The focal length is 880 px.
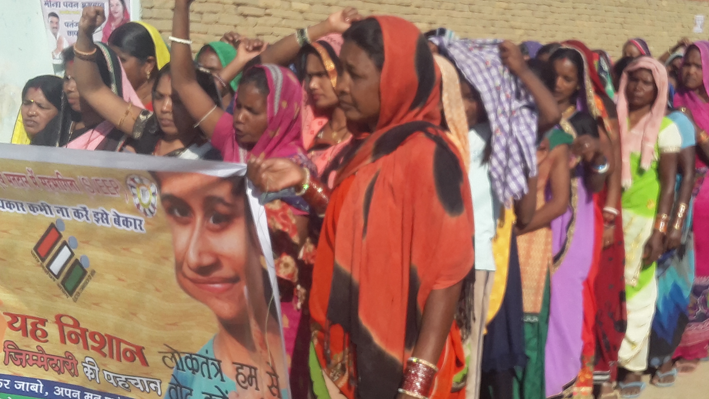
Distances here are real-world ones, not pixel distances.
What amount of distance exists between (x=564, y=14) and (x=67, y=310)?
12.1 metres

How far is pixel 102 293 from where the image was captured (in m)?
3.07

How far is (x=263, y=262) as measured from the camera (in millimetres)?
2678

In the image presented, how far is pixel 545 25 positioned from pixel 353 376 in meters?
12.1

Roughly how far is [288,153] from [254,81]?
0.99 ft

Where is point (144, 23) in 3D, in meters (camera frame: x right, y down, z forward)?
(-1.12, -0.94, 4.83)

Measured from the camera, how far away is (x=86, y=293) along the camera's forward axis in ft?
10.2

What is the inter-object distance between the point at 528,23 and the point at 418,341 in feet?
38.4

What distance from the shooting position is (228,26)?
906 centimetres

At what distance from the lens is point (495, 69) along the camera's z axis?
11.6ft

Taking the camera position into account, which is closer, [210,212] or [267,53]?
[210,212]

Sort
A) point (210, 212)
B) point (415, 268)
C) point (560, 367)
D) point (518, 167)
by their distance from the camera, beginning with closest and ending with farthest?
1. point (415, 268)
2. point (210, 212)
3. point (518, 167)
4. point (560, 367)

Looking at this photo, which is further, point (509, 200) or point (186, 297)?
point (509, 200)

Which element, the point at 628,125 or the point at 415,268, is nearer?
the point at 415,268

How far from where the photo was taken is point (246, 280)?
2.73 metres

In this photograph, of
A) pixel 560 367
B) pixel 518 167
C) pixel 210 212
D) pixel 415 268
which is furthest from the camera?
pixel 560 367

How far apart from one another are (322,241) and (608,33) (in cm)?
1369

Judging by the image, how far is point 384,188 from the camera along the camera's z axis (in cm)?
227

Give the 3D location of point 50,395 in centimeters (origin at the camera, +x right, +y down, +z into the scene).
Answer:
(-110, 71, 328)

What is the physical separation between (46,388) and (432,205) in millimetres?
1786

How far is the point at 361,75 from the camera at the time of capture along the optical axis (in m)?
2.36

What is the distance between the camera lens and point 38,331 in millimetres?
3253

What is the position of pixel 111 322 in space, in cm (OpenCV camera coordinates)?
(-82, 42, 307)
